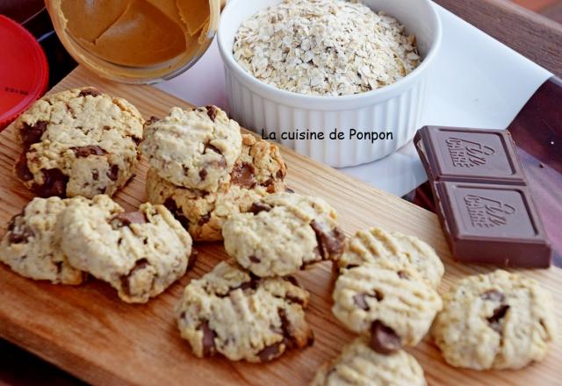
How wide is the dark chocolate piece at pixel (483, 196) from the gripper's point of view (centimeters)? About 3.2 cm, judging by the image.
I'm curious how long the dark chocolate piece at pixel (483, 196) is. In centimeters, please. 5.7 cm or so.
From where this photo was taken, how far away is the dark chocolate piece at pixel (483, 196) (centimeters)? I'd estimate 36.2 cm.
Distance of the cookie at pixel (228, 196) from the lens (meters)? It's about 0.357 m away.
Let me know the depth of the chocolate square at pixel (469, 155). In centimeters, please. About 37.7 cm from the camera.
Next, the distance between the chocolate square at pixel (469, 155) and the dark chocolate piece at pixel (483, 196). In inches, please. Close to 0.8 in.
